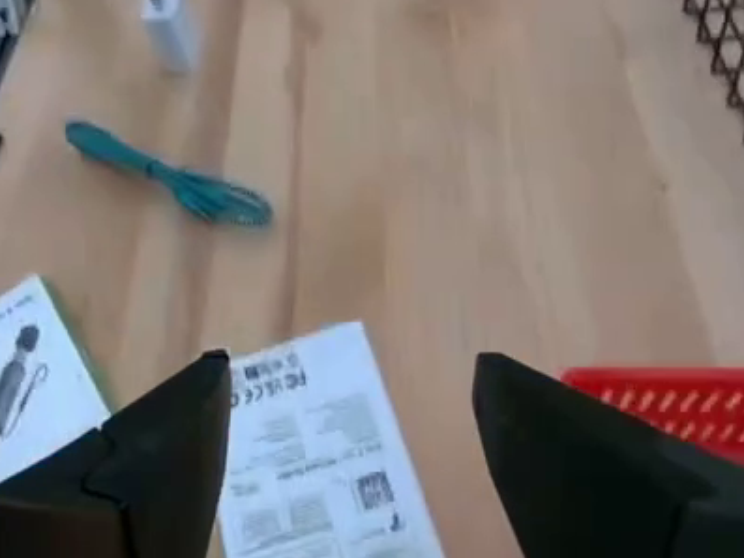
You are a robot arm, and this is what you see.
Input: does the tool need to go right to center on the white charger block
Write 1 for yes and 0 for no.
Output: 0
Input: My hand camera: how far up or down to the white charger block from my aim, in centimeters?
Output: up 7.3cm
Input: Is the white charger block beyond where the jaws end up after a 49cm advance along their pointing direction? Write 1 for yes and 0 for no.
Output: 0
